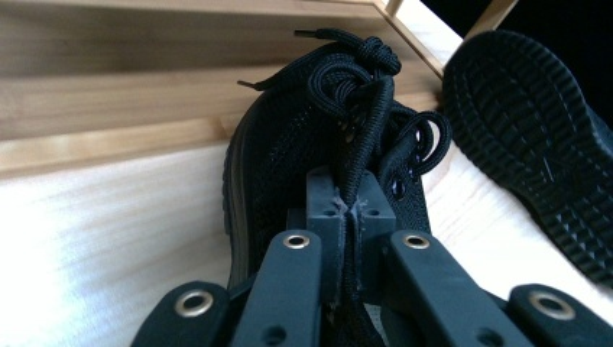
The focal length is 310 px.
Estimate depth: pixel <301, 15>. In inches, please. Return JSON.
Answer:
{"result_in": 15.2}
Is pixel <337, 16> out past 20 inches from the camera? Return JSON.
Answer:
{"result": false}
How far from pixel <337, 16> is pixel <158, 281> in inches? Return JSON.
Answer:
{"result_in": 15.0}
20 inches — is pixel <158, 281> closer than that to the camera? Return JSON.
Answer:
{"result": true}
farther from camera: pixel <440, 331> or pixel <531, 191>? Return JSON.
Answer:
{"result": "pixel <531, 191>"}
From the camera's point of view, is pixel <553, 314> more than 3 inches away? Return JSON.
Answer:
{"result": false}
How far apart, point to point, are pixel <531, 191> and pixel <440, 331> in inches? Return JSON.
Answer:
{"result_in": 12.4}
